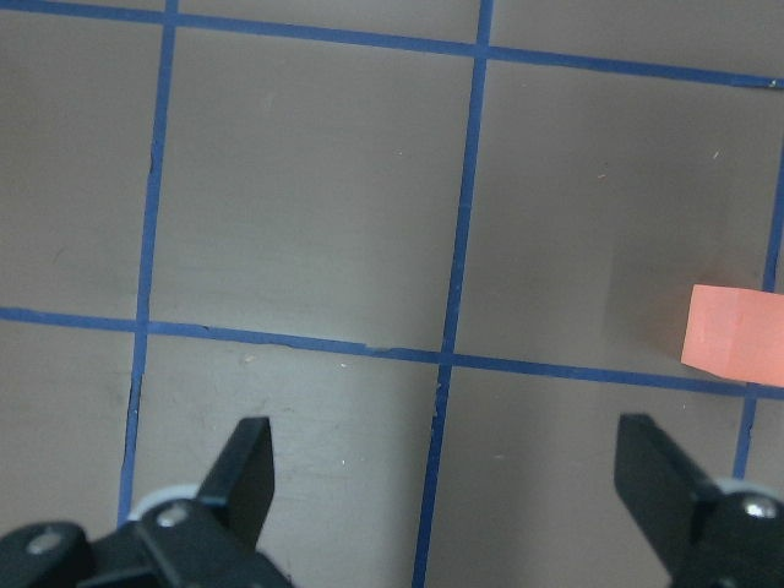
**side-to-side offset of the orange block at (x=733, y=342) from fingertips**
right 21 centimetres

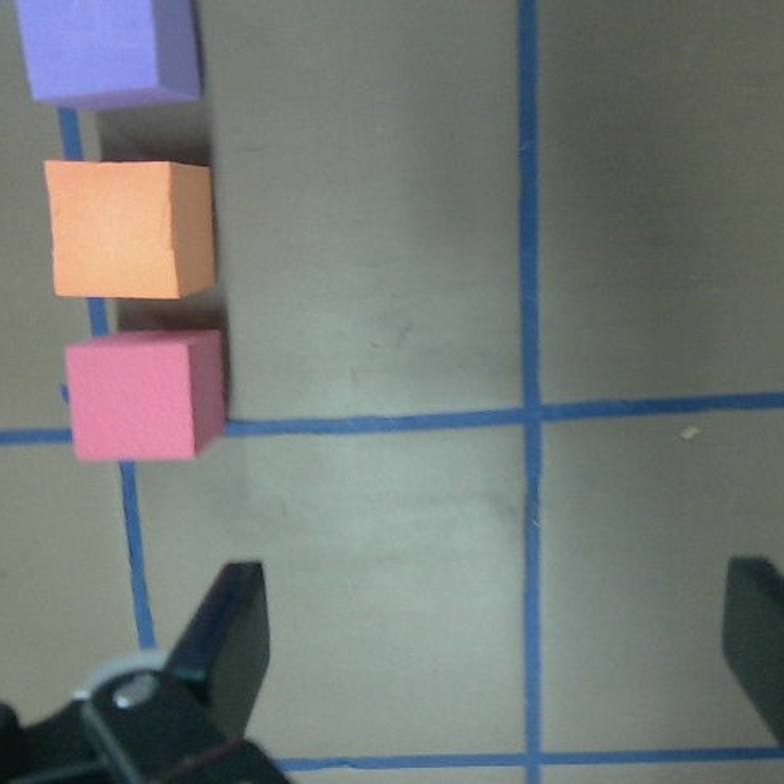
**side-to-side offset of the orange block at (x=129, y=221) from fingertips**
left 16 centimetres

